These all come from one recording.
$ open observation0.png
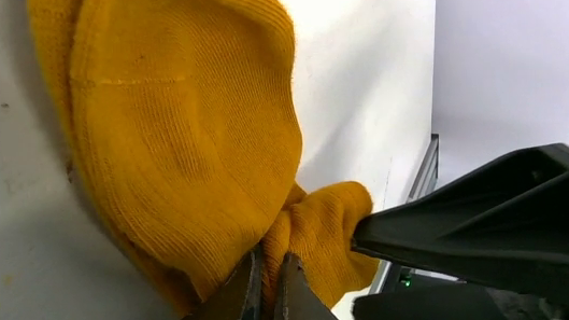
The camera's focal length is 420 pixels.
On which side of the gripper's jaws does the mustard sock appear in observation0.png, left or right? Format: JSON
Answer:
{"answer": "left"}
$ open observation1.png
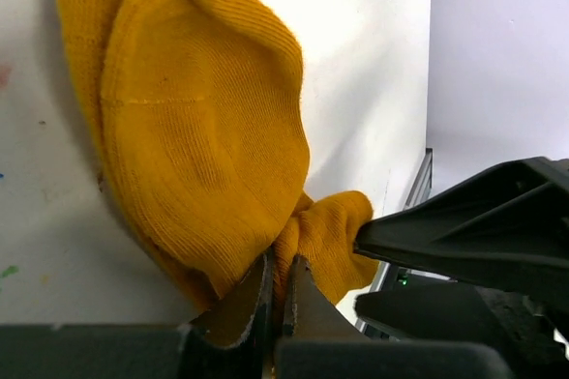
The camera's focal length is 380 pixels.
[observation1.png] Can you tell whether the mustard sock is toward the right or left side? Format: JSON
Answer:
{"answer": "left"}
